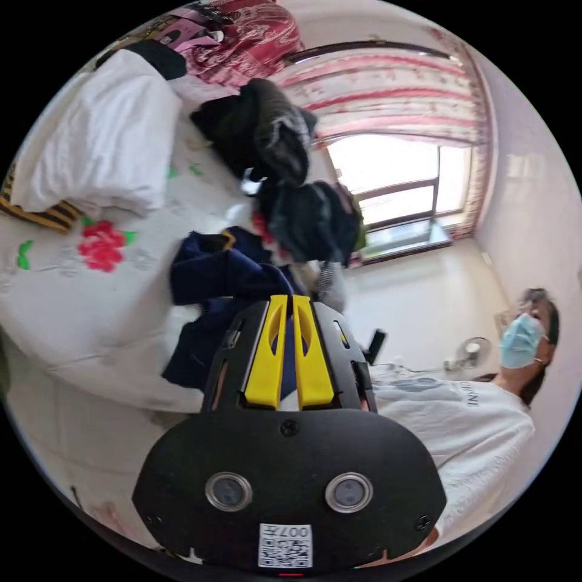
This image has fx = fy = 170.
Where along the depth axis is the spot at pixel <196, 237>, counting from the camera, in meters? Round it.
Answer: around 0.28 m
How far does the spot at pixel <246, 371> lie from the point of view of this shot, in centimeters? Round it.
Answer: around 7 cm
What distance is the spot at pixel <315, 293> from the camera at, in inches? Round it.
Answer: around 38 in
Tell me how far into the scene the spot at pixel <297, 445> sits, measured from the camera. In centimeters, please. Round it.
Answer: around 4 cm
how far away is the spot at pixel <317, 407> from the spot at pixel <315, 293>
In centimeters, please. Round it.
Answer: around 92 cm
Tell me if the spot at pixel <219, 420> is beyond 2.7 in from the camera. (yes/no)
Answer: no
